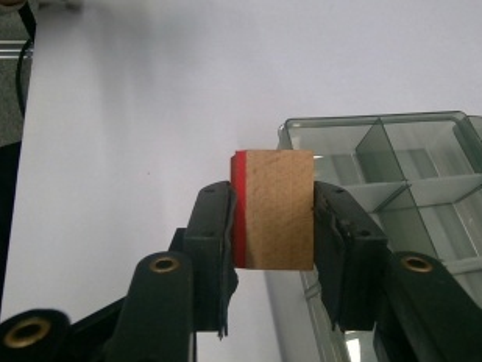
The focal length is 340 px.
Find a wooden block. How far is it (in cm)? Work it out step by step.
Pixel: (272, 173)
Edges: (272, 150), (272, 269)
Size in pixels = 269 − 150 = 119 px
True size ≈ 2.9 cm
Depth = focal length × true size ÷ size in pixels = 340 × 2.9 ÷ 119 = 8.3 cm
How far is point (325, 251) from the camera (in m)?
0.079
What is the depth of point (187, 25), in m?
0.294
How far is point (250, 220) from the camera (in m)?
0.084
